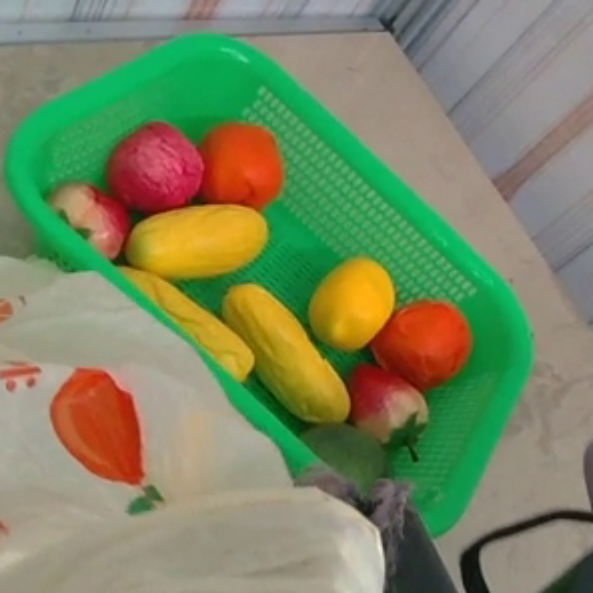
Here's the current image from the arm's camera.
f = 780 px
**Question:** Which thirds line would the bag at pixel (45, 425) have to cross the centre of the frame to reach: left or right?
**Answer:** right

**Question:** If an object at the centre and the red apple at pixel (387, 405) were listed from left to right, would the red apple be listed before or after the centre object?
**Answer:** after

